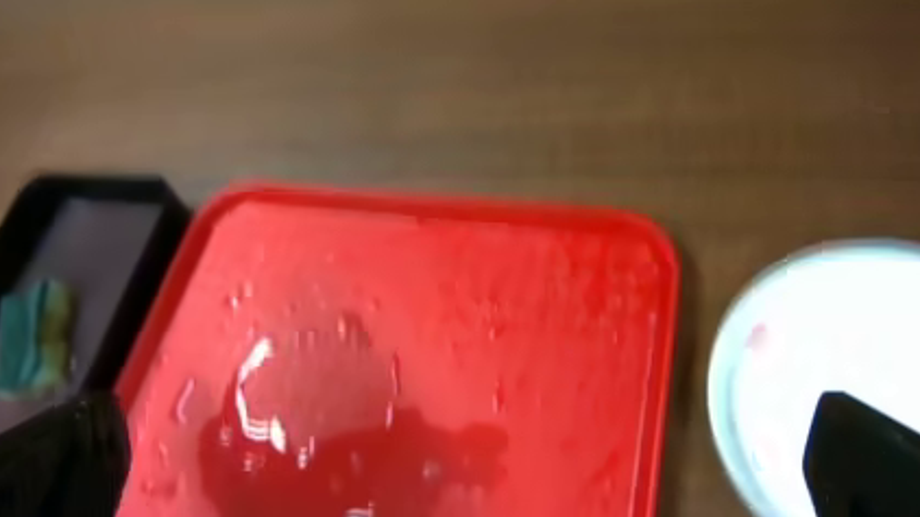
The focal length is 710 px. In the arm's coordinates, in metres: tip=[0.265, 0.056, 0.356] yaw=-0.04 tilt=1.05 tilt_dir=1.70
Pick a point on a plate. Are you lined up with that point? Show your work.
Plate: pixel (910, 385)
Going straight down, the gripper lands: below the image
Gap right in the image ≈ 0.160 m
Gap up in the image ≈ 0.097 m
Image right, in the arm's axes = (cos(yaw), sin(yaw)) = (cos(-0.04), sin(-0.04)) = (0.999, -0.040)
Image up, in the arm's axes = (-sin(yaw), cos(yaw)) = (0.040, 0.999)
Move = gap right · image right + gap up · image up = 0.160 · (0.999, -0.040) + 0.097 · (0.040, 0.999) = (0.164, 0.091) m
New position = tip + move = (0.265, 0.056) + (0.164, 0.091) = (0.429, 0.147) m
Length of the move = √(0.164² + 0.091²) = 0.188 m
Lined up (within 0.02 m)? 0.188 ≥ 0.02, so no
